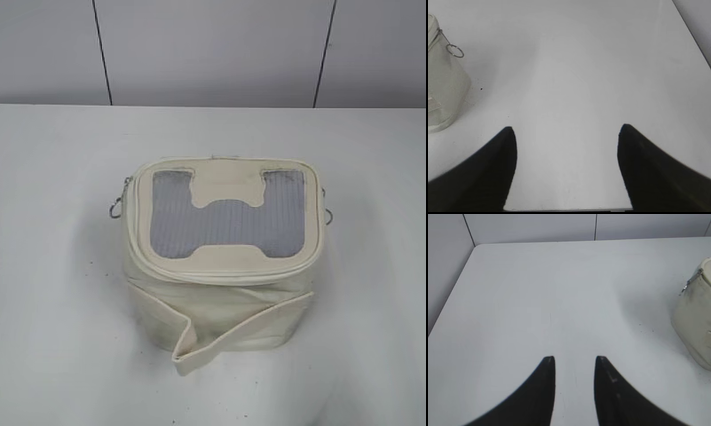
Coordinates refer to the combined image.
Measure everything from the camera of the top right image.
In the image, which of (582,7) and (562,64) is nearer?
(562,64)

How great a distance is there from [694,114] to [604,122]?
6.01 inches

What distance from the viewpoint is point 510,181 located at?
109 mm

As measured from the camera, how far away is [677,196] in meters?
0.06

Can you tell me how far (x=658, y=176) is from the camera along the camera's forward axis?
0.243ft

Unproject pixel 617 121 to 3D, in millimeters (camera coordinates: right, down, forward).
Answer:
(81, 40, 369)

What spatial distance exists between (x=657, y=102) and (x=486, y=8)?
1.563ft

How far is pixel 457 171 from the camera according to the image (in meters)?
0.08

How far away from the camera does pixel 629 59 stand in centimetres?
45.1

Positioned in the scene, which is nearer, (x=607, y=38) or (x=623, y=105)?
(x=623, y=105)

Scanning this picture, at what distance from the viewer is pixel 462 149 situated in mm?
348

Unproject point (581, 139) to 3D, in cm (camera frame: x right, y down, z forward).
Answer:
(1.8, 6.8, 35.1)

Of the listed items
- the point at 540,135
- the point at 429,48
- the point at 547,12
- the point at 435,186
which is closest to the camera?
the point at 435,186

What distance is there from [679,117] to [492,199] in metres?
0.36

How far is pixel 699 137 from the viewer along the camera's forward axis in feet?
1.15

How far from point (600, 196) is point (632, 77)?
0.741ft

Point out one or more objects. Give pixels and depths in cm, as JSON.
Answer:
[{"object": "bag", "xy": [443, 84], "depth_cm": 32.7}]

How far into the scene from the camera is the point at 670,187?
0.07 m
